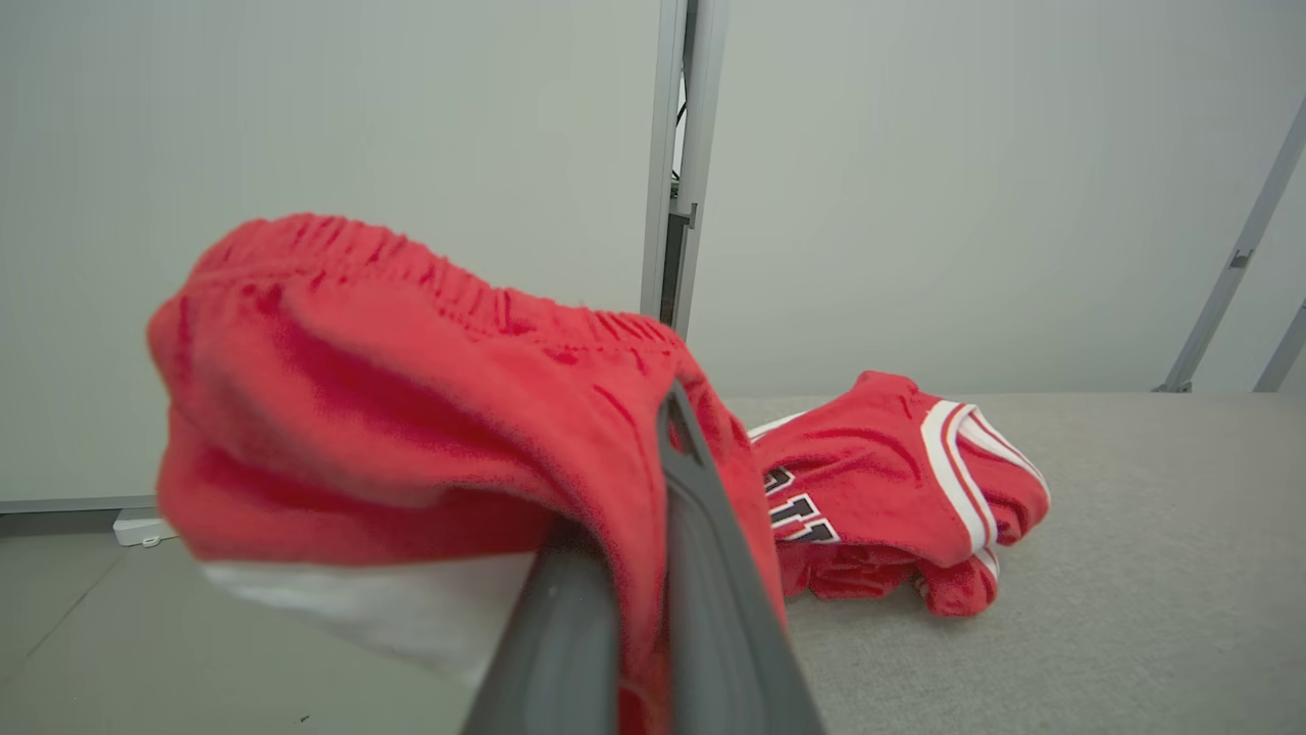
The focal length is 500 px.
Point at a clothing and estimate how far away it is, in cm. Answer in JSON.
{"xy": [904, 488], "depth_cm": 24.2}
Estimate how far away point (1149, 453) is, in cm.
42.1
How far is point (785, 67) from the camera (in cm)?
60.5
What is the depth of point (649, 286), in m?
0.704
